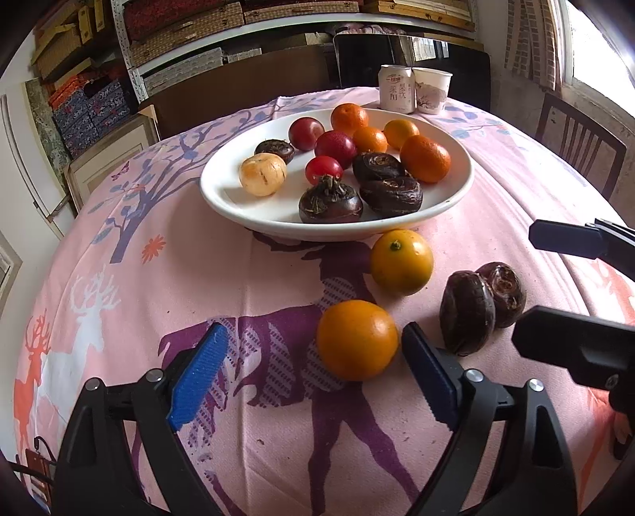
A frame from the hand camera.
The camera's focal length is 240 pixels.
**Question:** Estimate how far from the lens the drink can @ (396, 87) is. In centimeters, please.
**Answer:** Roughly 31 cm.

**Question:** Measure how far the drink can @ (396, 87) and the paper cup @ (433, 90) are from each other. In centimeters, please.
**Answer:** Roughly 7 cm.

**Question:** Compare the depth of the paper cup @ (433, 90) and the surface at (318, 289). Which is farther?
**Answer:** The paper cup @ (433, 90).

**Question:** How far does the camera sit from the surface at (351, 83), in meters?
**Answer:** Roughly 0.87 m.

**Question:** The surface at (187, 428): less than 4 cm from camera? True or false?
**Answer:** False.

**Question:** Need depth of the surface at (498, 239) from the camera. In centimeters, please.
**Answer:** Roughly 15 cm.

